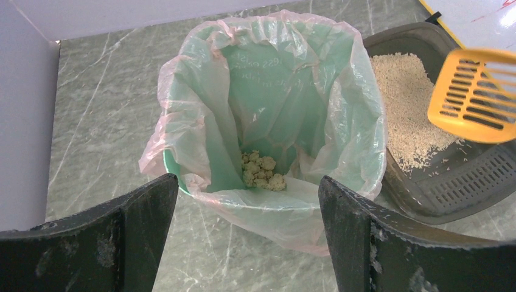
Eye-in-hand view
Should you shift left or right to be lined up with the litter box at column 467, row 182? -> right
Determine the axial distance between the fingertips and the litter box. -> 143 mm
